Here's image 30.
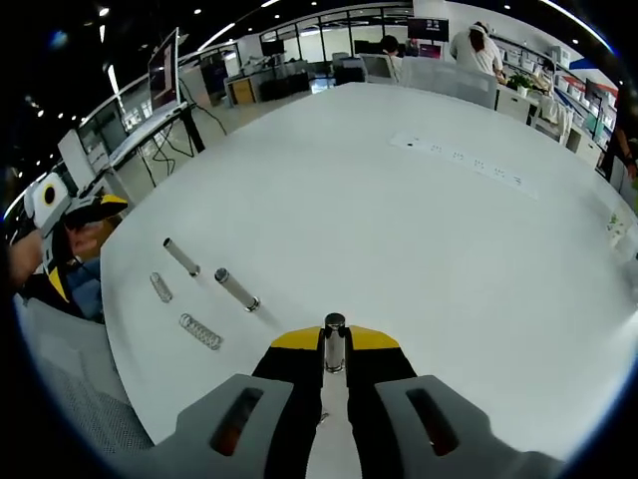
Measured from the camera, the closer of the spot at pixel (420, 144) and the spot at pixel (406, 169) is the spot at pixel (406, 169).
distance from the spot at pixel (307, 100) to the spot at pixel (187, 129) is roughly 474 millimeters
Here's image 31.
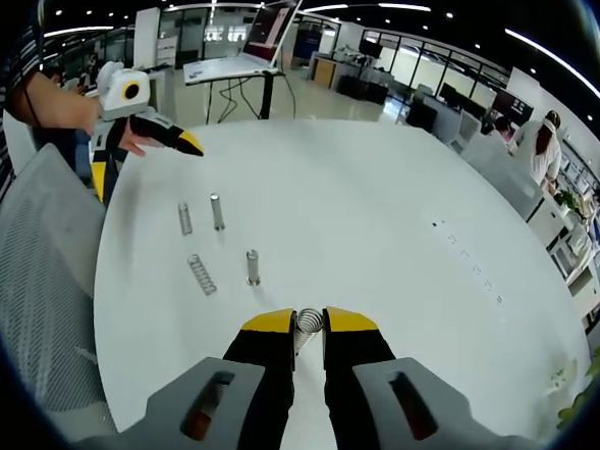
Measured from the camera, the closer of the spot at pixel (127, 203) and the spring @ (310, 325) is the spring @ (310, 325).
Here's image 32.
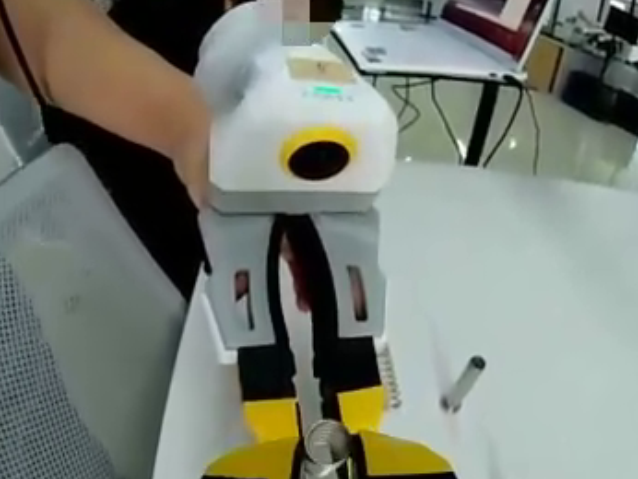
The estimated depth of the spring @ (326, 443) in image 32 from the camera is 114 millimeters.
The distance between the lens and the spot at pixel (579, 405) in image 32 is 252 millimeters.
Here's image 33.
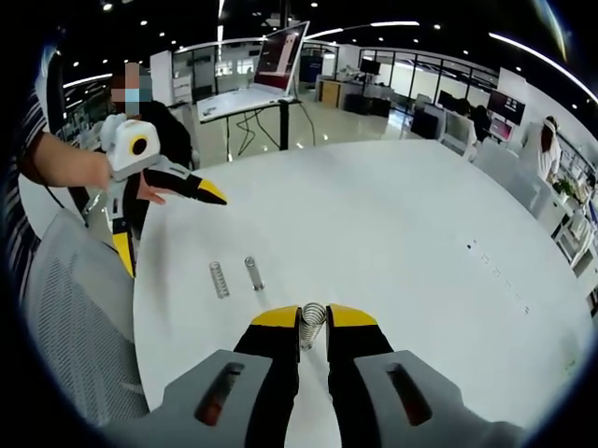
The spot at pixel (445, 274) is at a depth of 257 millimeters.
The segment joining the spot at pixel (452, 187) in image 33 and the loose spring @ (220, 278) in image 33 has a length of 632 millimeters.
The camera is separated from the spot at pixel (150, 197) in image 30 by 382 millimeters.
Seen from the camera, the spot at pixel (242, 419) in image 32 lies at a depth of 245 millimeters.
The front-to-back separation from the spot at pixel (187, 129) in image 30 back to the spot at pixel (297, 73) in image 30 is 3270 millimeters.
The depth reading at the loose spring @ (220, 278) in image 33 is 243 millimeters.
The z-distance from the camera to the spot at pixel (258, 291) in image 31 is 238 millimeters.
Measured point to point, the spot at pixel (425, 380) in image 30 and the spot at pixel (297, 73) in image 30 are 5490 millimeters apart.
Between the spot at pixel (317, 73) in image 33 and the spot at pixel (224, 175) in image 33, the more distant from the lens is the spot at pixel (317, 73) in image 33.
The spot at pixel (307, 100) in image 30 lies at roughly 664 millimeters from the camera.
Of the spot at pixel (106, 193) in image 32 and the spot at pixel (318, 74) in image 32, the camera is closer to the spot at pixel (318, 74) in image 32.
